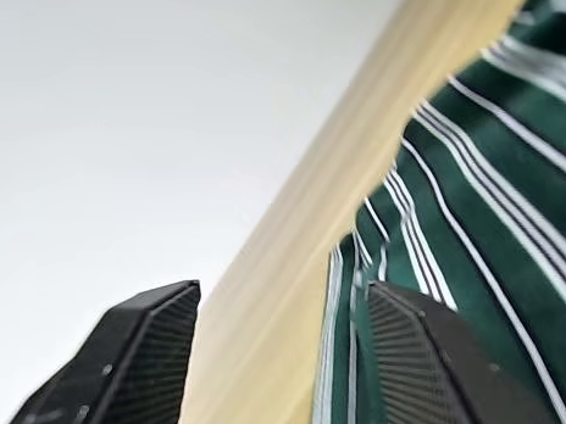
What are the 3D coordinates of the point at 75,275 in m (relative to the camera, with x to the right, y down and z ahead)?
(-0.322, 0.099, 0.559)

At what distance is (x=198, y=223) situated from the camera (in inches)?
24.04

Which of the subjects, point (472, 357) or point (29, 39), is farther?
point (29, 39)

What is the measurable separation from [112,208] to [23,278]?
16.5 cm

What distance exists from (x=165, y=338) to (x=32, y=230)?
578mm

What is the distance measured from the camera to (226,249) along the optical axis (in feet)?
2.049

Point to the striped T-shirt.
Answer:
[514, 187]

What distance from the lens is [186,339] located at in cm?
8.7

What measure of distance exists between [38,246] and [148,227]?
0.158m

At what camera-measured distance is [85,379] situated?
56mm

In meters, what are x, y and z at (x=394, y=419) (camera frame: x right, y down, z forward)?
(0.025, 0.046, 0.079)

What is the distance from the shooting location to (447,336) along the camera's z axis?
0.217 ft

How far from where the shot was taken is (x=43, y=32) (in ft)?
1.734

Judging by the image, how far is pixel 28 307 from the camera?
1.780ft

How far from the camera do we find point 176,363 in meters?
0.081

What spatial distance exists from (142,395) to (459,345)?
0.057 meters
